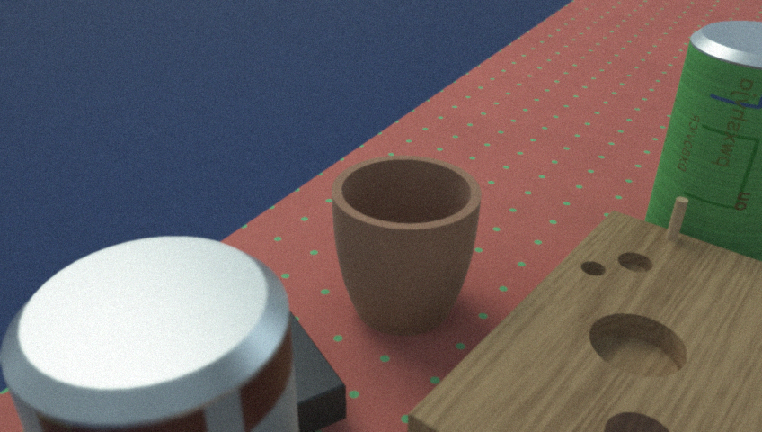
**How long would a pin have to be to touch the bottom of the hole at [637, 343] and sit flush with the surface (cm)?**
1.2 centimetres.

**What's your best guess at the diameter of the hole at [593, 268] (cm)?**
1.1 centimetres.

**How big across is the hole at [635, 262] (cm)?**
1.6 centimetres.

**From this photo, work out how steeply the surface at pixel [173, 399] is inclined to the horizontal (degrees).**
45 degrees.

